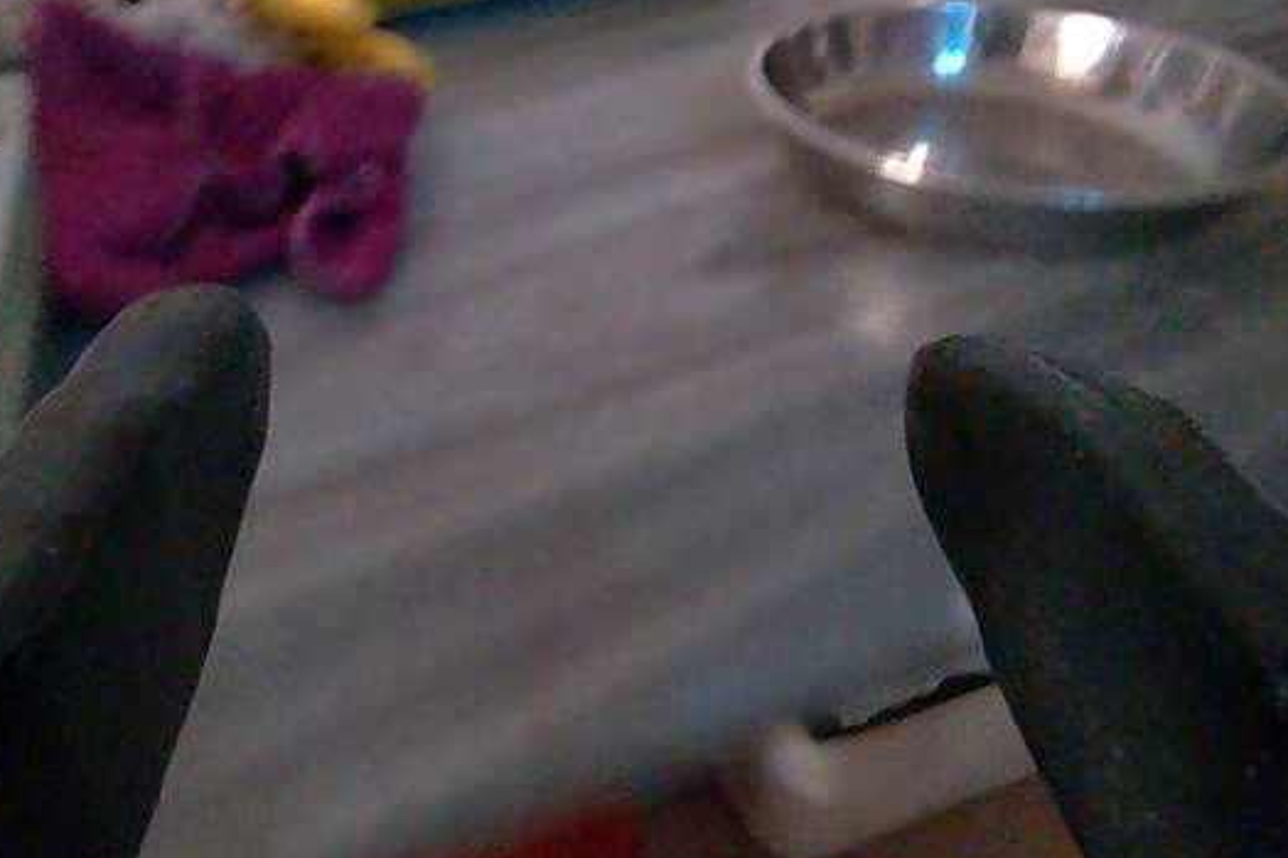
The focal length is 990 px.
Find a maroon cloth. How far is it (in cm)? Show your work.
Position in the image: (188, 170)
Opposite edges: (37, 151), (406, 207)
Size in the image = √((406 − 37)² + (207 − 151)²) = 373 px
Real size ≈ 10.1 cm
Depth = focal length × real size ÷ size in the image = 990 × 10.1 ÷ 373 = 26.8 cm
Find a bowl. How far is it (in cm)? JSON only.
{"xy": [964, 119], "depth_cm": 30.9}
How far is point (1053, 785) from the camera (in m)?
0.08
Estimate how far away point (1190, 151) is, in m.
0.28
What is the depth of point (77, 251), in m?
0.24
